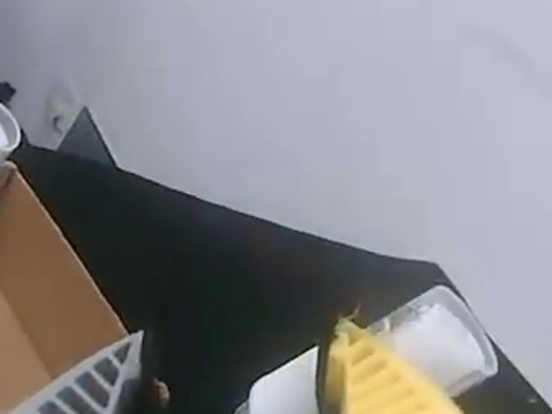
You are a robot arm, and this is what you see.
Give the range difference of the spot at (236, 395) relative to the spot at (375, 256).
-15.1 inches
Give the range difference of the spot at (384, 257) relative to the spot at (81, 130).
-25.0 inches
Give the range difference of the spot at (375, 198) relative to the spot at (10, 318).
24.5 inches
